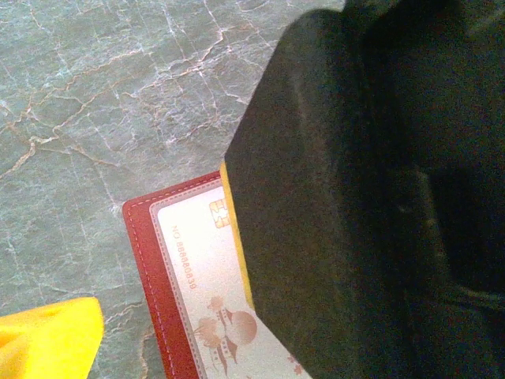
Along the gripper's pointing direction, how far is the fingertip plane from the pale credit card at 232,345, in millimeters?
Approx. 14 mm
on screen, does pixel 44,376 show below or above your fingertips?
Below
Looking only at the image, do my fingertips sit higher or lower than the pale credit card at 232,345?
Higher
